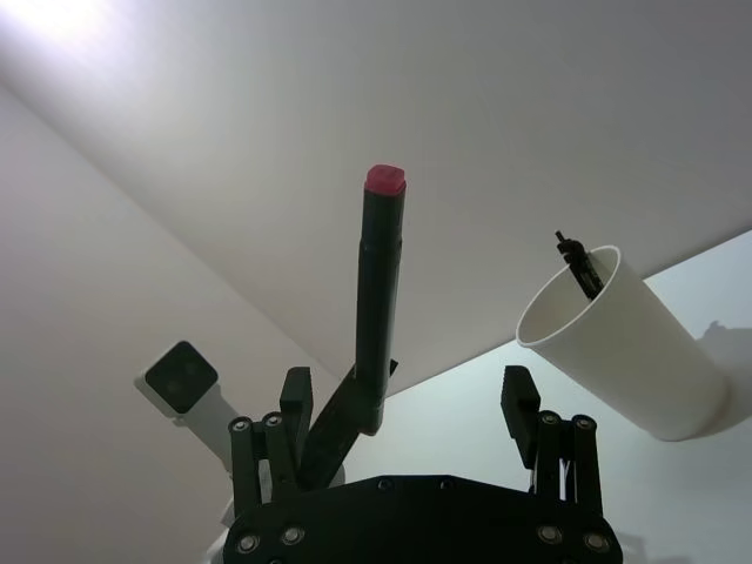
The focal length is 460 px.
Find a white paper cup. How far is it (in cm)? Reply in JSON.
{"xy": [617, 343], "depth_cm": 26.9}
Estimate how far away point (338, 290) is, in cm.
83.1
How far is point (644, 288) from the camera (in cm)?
27.8
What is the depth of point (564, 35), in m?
0.374
